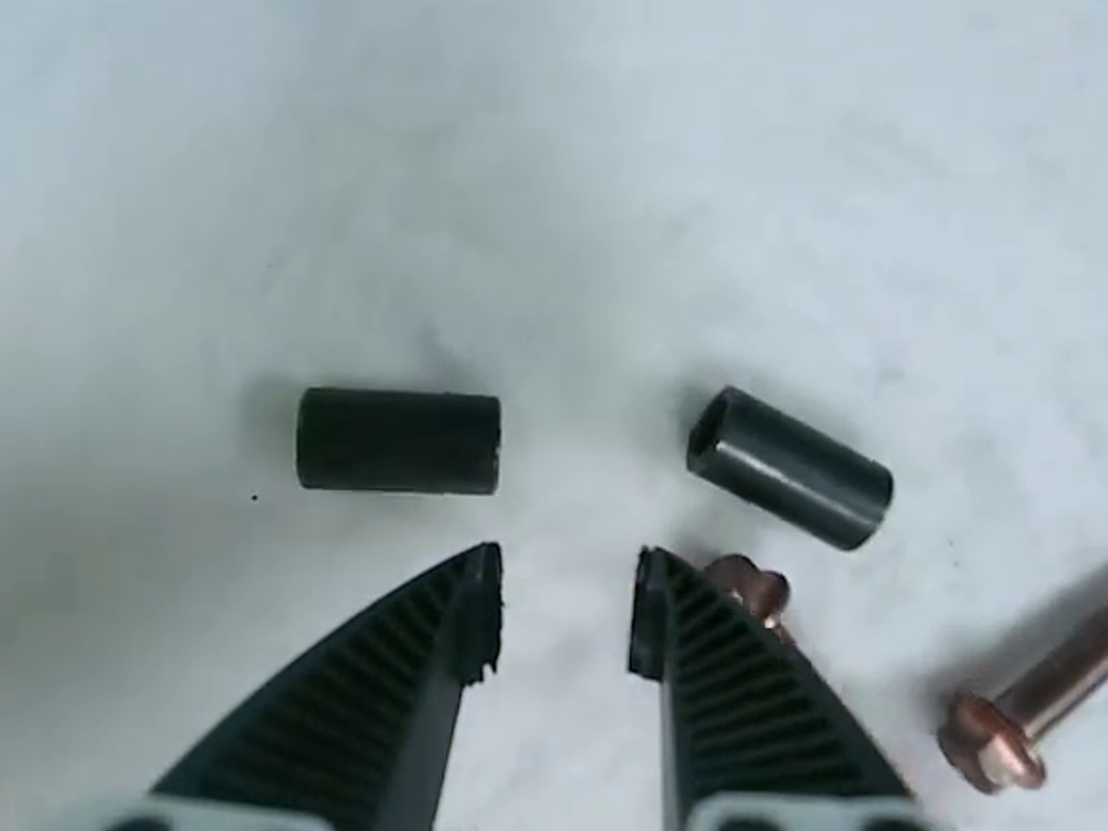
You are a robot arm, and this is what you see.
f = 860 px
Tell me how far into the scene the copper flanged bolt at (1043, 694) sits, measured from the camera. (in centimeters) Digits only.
15.6
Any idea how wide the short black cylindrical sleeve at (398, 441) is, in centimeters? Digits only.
1.7
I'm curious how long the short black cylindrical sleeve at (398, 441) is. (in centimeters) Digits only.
3.4
